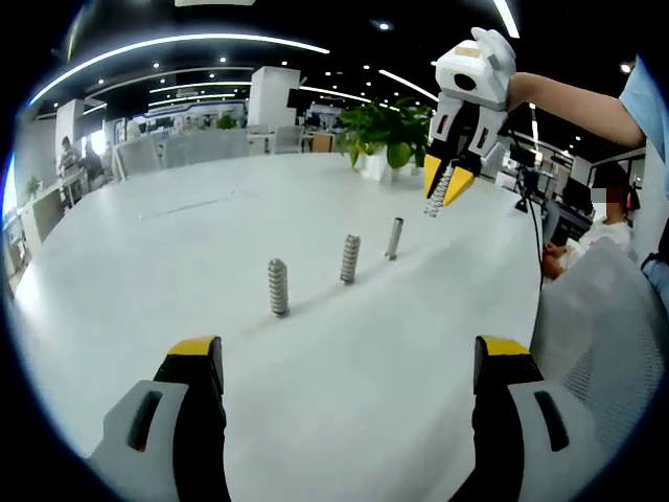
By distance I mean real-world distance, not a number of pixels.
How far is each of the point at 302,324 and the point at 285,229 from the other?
0.628 feet

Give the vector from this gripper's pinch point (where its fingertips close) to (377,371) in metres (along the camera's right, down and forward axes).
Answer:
(0.024, 0.043, 0.039)

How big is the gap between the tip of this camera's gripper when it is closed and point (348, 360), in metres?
0.059

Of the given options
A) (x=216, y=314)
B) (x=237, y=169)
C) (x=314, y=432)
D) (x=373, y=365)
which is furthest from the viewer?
(x=237, y=169)

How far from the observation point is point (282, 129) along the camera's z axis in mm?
2695

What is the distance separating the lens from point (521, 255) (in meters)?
0.368

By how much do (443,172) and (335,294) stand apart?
0.181 meters

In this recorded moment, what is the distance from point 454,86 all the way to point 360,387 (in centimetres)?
28.6

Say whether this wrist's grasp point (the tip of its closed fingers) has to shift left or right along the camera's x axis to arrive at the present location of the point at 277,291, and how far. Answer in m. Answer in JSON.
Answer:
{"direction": "left", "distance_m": 0.059}

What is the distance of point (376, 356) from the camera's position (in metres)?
0.168

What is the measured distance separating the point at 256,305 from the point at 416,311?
0.165m

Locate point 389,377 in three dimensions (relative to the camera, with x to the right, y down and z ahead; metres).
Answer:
(0.036, 0.105, 0.151)

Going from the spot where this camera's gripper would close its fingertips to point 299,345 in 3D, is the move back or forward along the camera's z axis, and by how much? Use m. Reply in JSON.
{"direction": "forward", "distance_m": 0.055}

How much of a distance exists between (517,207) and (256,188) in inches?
42.59

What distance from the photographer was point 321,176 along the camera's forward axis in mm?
695

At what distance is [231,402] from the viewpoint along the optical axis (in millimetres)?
113

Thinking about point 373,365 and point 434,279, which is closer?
point 373,365

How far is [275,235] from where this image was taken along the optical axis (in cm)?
32.4

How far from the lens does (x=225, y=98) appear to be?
4.196 m

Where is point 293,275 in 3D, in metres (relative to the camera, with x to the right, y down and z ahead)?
(-0.058, 0.035, 0.250)

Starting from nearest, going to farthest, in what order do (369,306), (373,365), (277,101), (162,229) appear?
(373,365) → (369,306) → (162,229) → (277,101)

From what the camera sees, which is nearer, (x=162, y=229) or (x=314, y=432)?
(x=314, y=432)

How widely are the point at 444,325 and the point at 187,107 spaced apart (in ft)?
21.117

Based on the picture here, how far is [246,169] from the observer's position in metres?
0.703

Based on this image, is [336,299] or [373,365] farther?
[336,299]

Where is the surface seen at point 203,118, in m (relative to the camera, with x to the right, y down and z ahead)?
(-3.522, -3.173, 4.083)

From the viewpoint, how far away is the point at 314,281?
246mm
